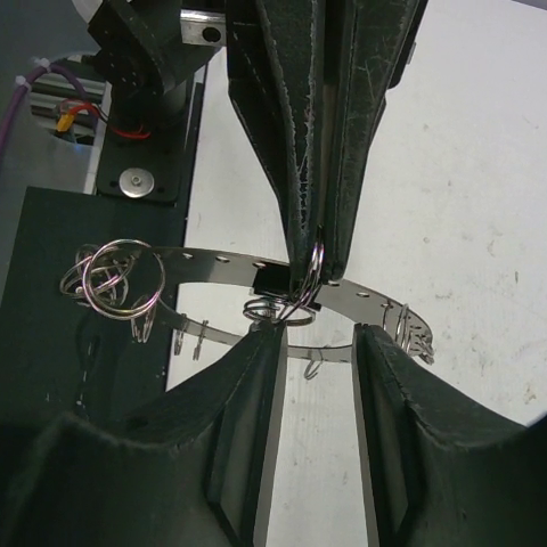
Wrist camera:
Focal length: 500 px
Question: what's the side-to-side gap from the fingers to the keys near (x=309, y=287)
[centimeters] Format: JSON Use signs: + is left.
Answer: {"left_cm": 0.2}

